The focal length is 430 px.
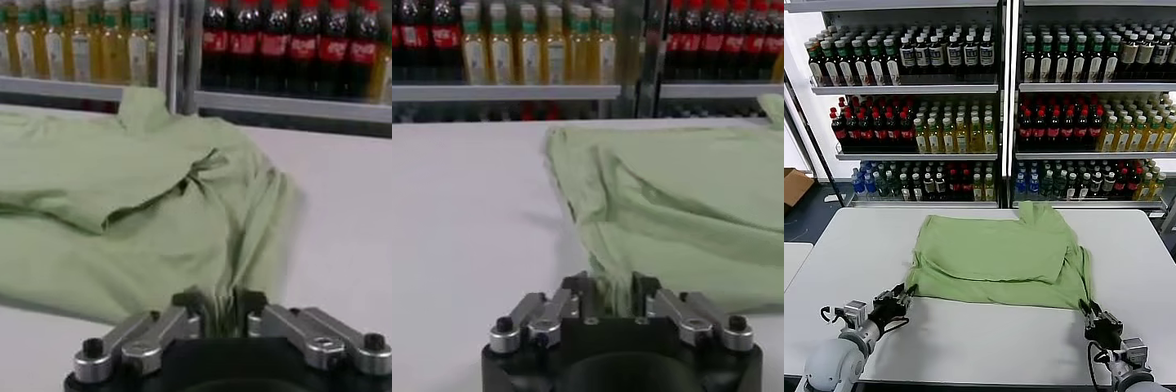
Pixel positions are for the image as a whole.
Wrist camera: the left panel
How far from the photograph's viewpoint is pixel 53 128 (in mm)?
522

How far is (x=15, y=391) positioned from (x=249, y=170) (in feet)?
0.94

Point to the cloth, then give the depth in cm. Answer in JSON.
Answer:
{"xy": [38, 198], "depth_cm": 34.5}

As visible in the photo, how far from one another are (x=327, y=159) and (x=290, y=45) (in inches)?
24.96

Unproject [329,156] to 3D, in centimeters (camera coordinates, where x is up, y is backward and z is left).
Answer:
(4.5, -48.7, -15.2)

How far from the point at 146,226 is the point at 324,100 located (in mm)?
825

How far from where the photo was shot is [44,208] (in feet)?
1.11

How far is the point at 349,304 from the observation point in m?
0.26

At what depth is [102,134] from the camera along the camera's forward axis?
51.6cm

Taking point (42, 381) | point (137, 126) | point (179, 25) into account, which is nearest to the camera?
point (42, 381)

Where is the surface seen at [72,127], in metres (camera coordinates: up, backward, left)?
(0.083, -0.528, 0.149)

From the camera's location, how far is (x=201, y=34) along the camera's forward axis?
1.03m

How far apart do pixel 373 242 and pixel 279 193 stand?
3.59 inches

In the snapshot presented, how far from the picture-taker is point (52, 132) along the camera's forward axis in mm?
514

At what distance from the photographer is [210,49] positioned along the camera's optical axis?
1.04 meters

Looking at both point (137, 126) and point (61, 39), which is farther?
point (61, 39)

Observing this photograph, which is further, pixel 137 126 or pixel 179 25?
pixel 179 25

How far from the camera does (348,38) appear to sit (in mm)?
1009
